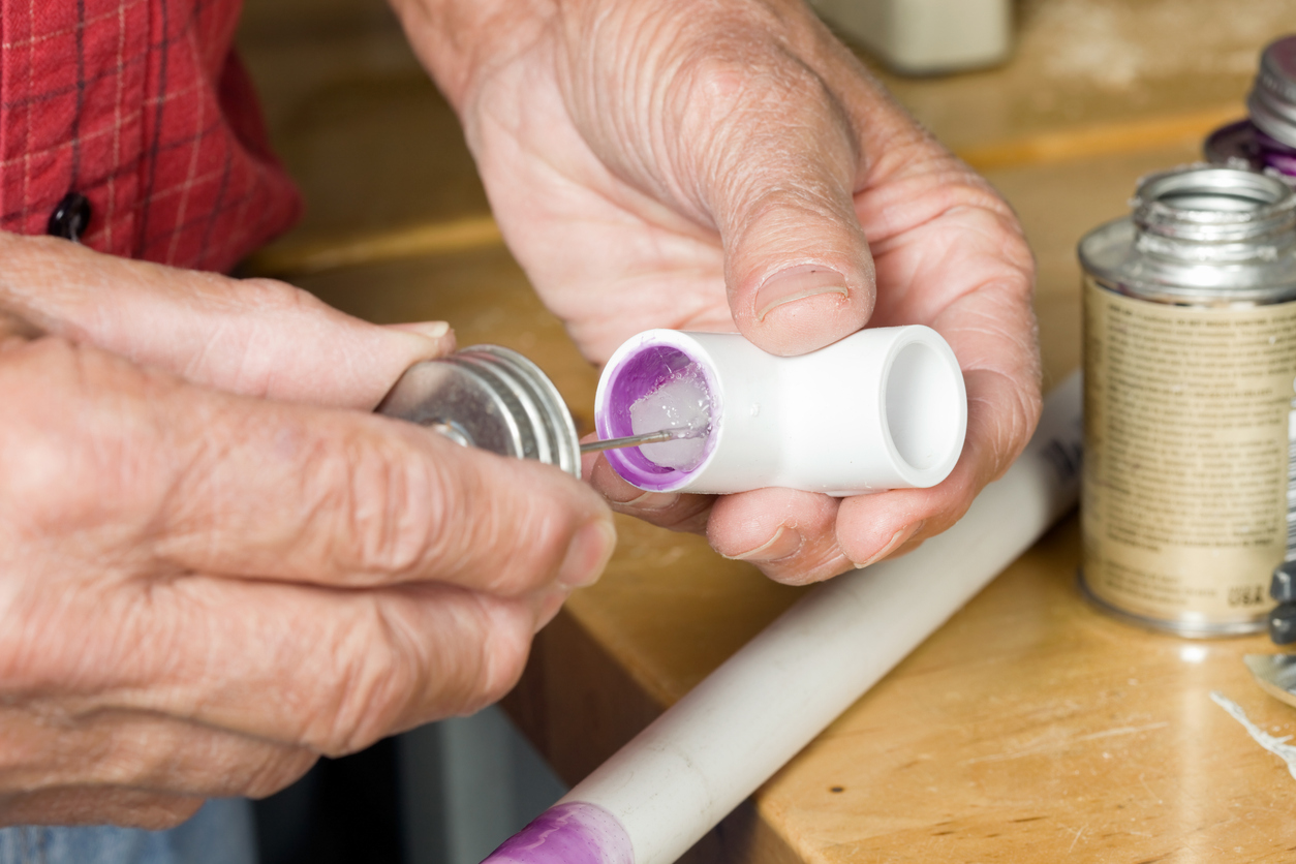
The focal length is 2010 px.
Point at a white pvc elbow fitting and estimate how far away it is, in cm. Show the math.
Location: (799, 412)
Edge pixels: (593, 409), (964, 414)
Size in the image = sqrt((964 - 593)^2 + (414 - 409)^2) = 371 px
Real size ≈ 5.4 cm
Depth = focal length * real size / size in the image = 2010 * 5.4 / 371 = 29.3 cm
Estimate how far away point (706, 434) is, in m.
0.29
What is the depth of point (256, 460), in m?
0.24
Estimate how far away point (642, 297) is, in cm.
38.4
